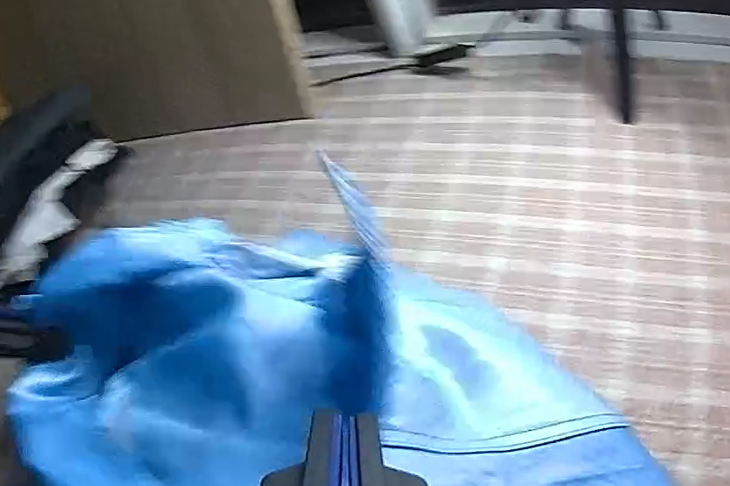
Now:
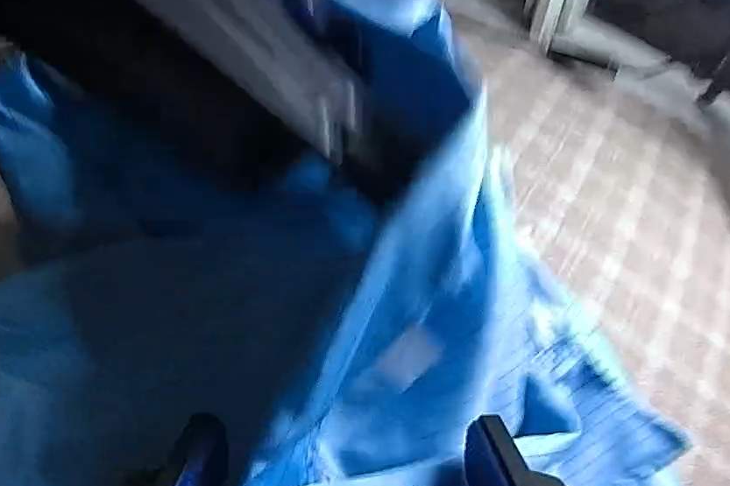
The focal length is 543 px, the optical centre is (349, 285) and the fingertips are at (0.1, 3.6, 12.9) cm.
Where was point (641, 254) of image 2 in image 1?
[535, 192]
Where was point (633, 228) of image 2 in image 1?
[522, 174]
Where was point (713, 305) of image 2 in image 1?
[618, 200]
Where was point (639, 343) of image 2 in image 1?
[546, 270]
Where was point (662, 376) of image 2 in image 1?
[580, 286]
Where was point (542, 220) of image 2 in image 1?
[438, 212]
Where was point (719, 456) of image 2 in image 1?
[662, 326]
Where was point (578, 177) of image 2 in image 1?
[463, 158]
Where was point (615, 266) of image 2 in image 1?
[511, 217]
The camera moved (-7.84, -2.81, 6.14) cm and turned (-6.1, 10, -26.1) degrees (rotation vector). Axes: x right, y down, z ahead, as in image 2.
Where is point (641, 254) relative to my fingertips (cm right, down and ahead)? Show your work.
Match in image 1: (535, 192)
Lens distortion: too large to triangulate
Depth ≈ 26.1 cm
Right of the camera ≈ 15.7 cm
Down from the camera ≈ -1.7 cm
Offset = (right, down, depth) − fingertips = (15.7, -1.7, 26.1) − (0.1, 3.6, 12.9) = (15.6, -5.3, 13.2) cm
Would closing now pinch that exact spot? no
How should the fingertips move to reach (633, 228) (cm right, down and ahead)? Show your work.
Match in image 1: (522, 174)
Lens distortion: too large to triangulate
Depth ≈ 27.1 cm
Right of the camera ≈ 15.8 cm
Down from the camera ≈ -3.1 cm
Offset = (right, down, depth) − fingertips = (15.8, -3.1, 27.1) − (0.1, 3.6, 12.9) = (15.7, -6.7, 14.2) cm
Would closing now pinch that exact spot? no
